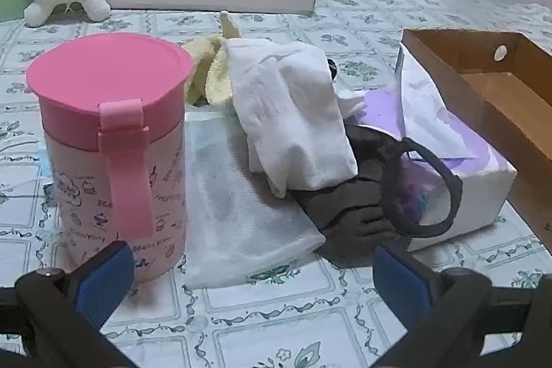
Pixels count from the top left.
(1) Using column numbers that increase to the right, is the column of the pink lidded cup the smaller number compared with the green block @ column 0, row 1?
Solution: No.
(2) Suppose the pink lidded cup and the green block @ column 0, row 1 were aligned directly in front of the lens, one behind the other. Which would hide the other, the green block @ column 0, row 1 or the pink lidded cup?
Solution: The pink lidded cup.
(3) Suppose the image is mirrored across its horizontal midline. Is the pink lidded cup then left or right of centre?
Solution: Left.
